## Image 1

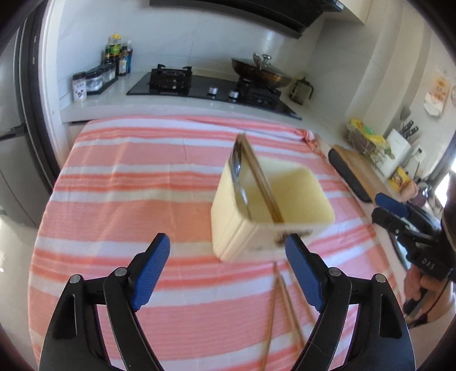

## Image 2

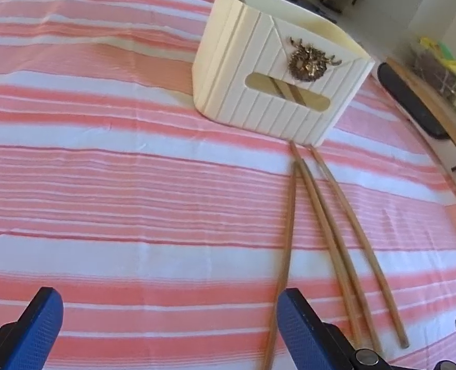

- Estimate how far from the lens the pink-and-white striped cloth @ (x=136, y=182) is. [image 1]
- 12.8 inches.
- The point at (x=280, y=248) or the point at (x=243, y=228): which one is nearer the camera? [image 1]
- The point at (x=243, y=228).
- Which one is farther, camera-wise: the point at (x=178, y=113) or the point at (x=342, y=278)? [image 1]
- The point at (x=178, y=113).
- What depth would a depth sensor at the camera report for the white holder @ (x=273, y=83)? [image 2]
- 11.5 inches.
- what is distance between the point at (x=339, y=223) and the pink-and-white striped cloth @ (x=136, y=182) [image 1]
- 19.7 inches.
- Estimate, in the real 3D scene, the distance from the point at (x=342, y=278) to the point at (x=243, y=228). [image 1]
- 5.3 inches.
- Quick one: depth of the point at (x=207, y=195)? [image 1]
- 13.9 inches.
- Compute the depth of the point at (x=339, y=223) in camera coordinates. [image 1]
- 15.5 inches.
